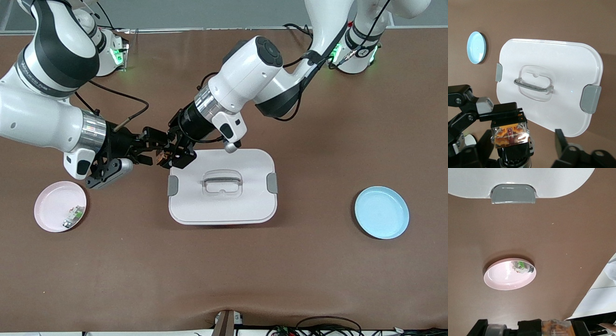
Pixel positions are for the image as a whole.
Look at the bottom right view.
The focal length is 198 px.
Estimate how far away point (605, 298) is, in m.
1.135
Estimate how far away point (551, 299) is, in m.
0.964
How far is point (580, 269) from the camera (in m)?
0.790
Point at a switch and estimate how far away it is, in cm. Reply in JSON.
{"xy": [513, 194], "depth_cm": 27.9}
